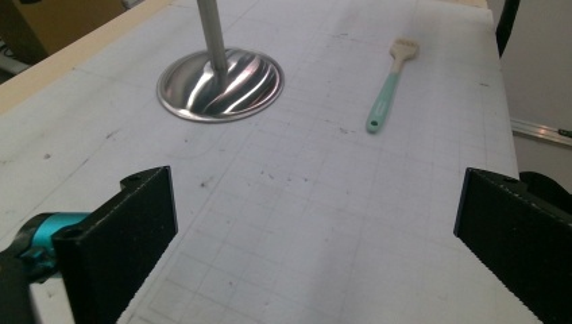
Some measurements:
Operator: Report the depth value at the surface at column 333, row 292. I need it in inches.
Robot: roughly 7.8 in
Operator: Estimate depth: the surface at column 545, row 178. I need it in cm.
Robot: roughly 39.2 cm
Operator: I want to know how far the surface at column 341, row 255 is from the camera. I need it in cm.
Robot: roughly 21.4 cm
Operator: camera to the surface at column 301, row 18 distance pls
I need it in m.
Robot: roughly 0.454 m
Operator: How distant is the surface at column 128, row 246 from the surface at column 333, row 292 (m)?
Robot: roughly 0.160 m
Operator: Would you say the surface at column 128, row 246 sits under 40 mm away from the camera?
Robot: no
